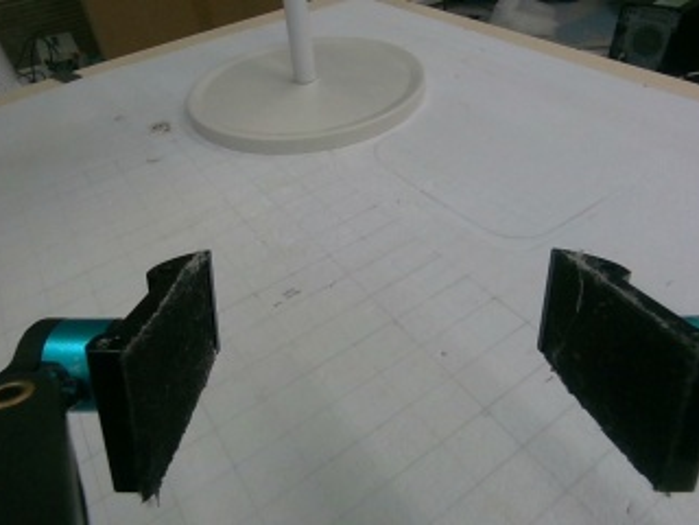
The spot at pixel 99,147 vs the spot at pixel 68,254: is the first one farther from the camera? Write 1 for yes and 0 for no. 1
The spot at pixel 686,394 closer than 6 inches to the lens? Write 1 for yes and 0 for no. 1
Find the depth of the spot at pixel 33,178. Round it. 14 inches.
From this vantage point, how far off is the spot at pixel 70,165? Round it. 14 inches.
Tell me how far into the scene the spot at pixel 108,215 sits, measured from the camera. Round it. 12 inches.
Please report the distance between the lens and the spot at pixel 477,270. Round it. 10 inches.
